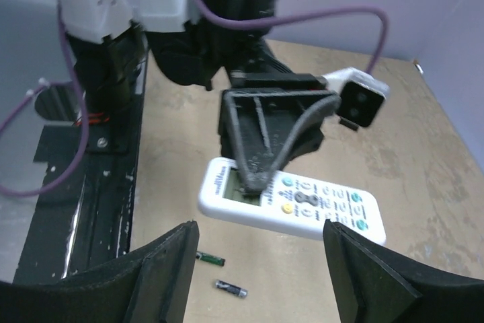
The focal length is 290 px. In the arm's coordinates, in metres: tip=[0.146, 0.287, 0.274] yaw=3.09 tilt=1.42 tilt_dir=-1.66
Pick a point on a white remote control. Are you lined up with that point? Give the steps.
White remote control: pixel (300, 201)
Spot straight below the gripper: (211, 303)
Gap right in the picture: about 0.035 m
Gap up in the picture: about 0.032 m
Picture right, in the arm's axes = (cos(yaw), sin(yaw)) = (cos(3.09), sin(3.09)) = (-0.999, 0.052)
Picture up, in the arm's axes = (-sin(yaw), cos(yaw)) = (-0.052, -0.999)
Move = gap right * picture right + gap up * picture up = 0.035 * (-0.999, 0.052) + 0.032 * (-0.052, -0.999) = (-0.037, -0.030) m
Target = tip + move = (0.146, 0.287) + (-0.037, -0.030) = (0.109, 0.257) m
Distance to move = sqrt((-0.037)^2 + (-0.030)^2) = 0.048 m
Lined up (within 0.02 m)? 0.048 >= 0.02, so no
